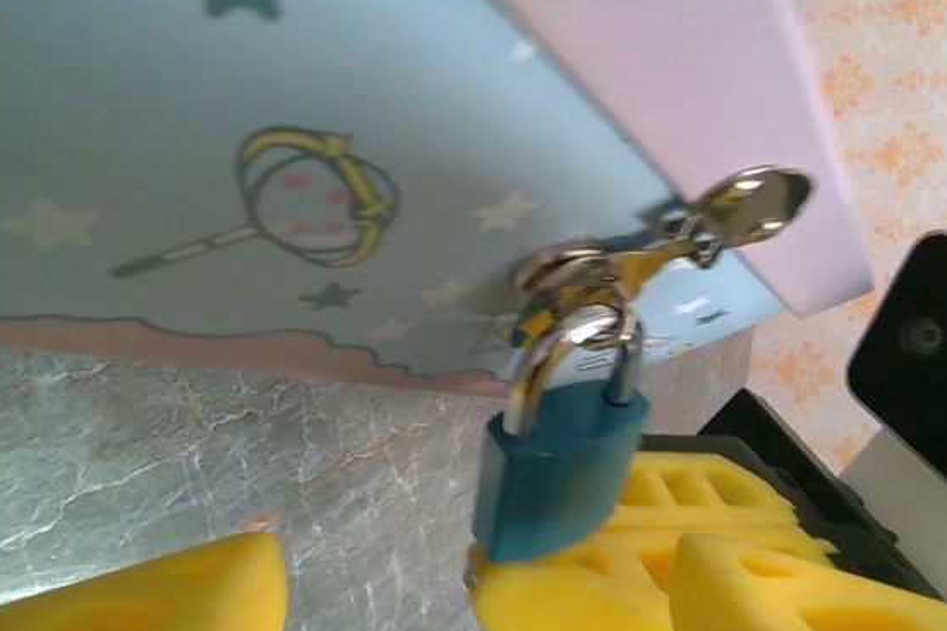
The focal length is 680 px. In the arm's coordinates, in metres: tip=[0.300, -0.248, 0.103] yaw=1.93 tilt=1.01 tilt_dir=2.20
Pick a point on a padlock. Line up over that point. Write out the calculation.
Padlock: at (558, 450)
Spot straight below the gripper: (121, 429)
Gap right in the picture: about 0.011 m
Gap up in the picture: about 0.015 m (measured in the arm's xy plane; from this camera angle, the point appears below the landing spot)
Picture right, in the arm's axes = (cos(yaw), sin(yaw)) = (cos(1.93), sin(1.93)) = (-0.352, 0.936)
Picture up, in the arm's axes = (-sin(yaw), cos(yaw)) = (-0.936, -0.352)
Move = gap right * picture right + gap up * picture up = 0.011 * (-0.352, 0.936) + 0.015 * (-0.936, -0.352) = (-0.018, 0.005) m
New position = tip + move = (0.300, -0.248) + (-0.018, 0.005) = (0.282, -0.243) m
Distance to move = sqrt((-0.018)^2 + 0.005^2) = 0.019 m
Lined up already (within 0.02 m)? 0.019 < 0.02, so yes
